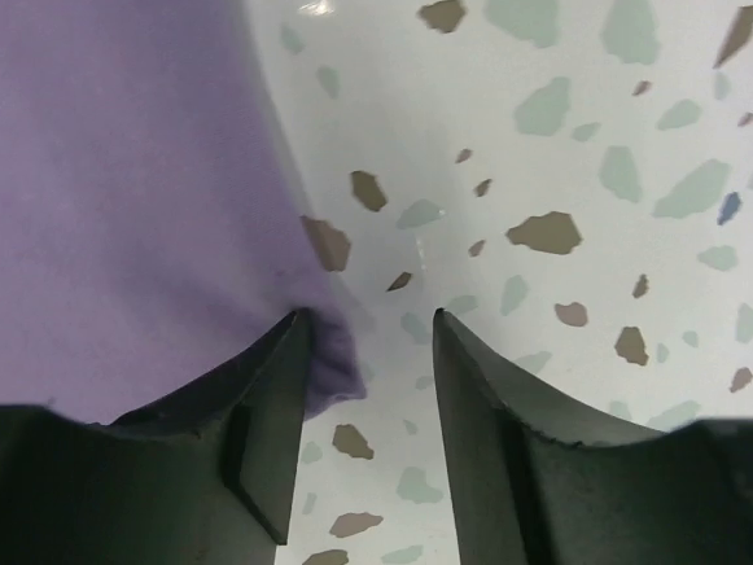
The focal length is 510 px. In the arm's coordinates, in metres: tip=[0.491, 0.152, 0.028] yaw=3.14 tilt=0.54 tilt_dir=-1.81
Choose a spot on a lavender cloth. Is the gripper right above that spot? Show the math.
Lavender cloth: at (128, 244)
Where the gripper would land: (362, 299)
Offset right in the picture ≈ -0.069 m
Offset up in the picture ≈ 0.022 m
Picture right, in the arm's axes = (cos(yaw), sin(yaw)) = (cos(3.14), sin(3.14)) = (-1.000, 0.002)
Picture up, in the arm's axes = (-sin(yaw), cos(yaw)) = (-0.002, -1.000)
Move = offset right × picture right + offset up × picture up = -0.069 × (-1.000, 0.002) + 0.022 × (-0.002, -1.000) = (0.069, -0.022) m
Target = tip + move = (0.491, 0.152) + (0.069, -0.022) = (0.560, 0.130) m
Length of the move = √(0.069² + (-0.022)²) = 0.072 m
Lined up (within 0.02 m)? 0.072 ≥ 0.02, so no
